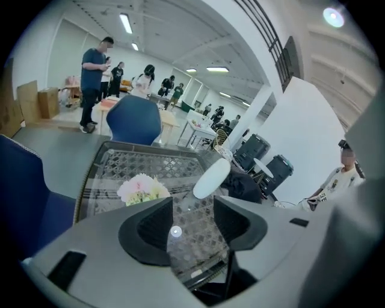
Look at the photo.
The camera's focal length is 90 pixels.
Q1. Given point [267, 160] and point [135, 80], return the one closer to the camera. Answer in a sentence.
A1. In the depth comparison of point [267, 160] and point [135, 80], the closer one is point [135, 80].

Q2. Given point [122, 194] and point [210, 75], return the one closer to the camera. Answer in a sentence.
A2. In the depth comparison of point [122, 194] and point [210, 75], the closer one is point [122, 194].

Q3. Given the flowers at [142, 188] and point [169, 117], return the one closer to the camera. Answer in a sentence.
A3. In the depth comparison of the flowers at [142, 188] and point [169, 117], the closer one is the flowers at [142, 188].

